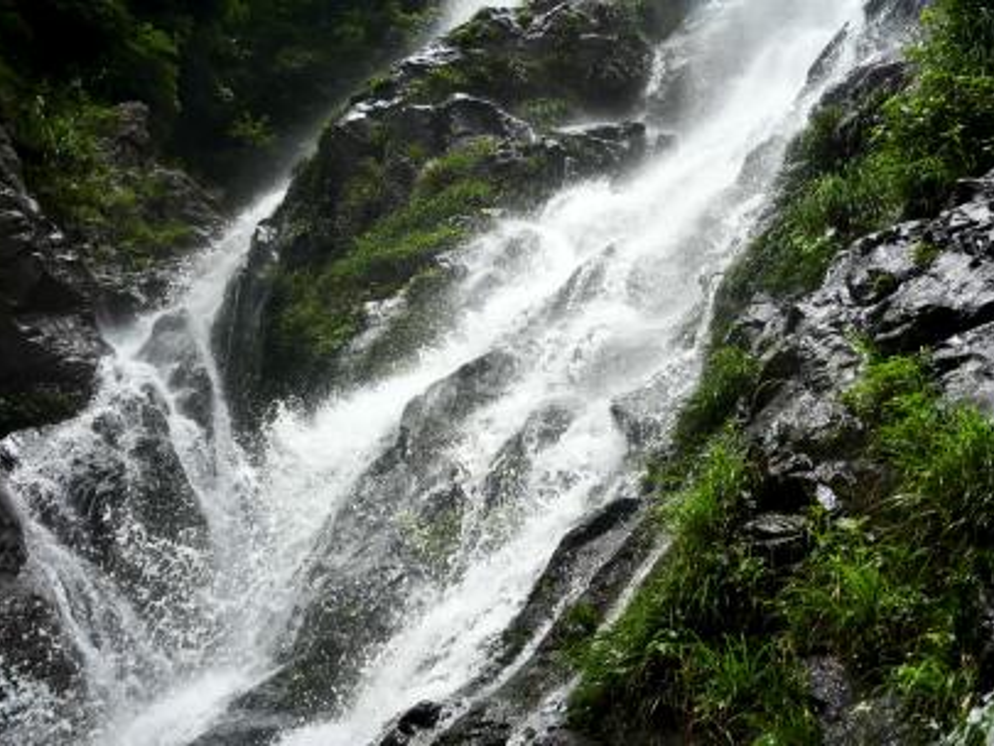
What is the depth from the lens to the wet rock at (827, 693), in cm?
530.3
